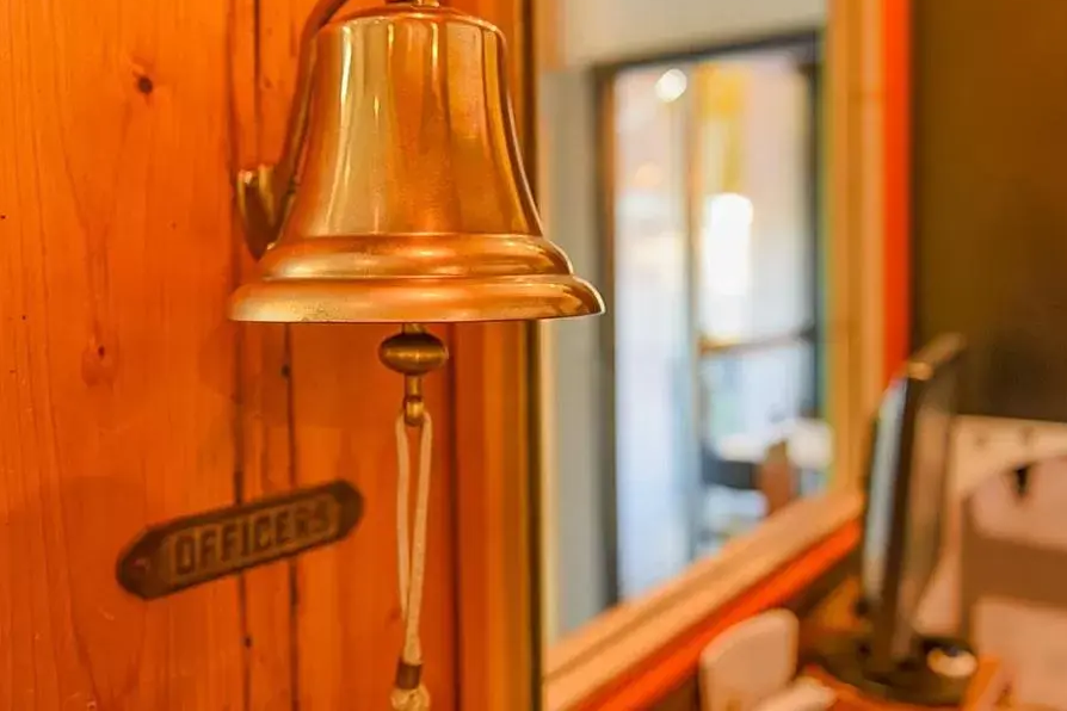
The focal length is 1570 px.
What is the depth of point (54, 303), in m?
0.659
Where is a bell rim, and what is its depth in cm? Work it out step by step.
Location: (415, 301)
Endpoints: (232, 301), (603, 301)
Apparent span = 603 - 232 = 371 px
Real span ≈ 14.5 cm
Distance from the camera = focal length × real span / apparent span = 1570 × 14.5 / 371 = 61.4 cm
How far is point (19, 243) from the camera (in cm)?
64.8
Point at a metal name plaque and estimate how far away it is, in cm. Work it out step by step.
Location: (238, 539)
Endpoints: (117, 575), (362, 500)
Apparent span = √((362 - 117)² + (575 - 500)²) = 256 px
Real span ≈ 11.8 cm
Distance from the camera = focal length × real span / apparent span = 1570 × 11.8 / 256 = 72.4 cm
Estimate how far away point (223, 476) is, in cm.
72.5
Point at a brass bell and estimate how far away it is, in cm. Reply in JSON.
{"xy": [402, 169], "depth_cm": 65.2}
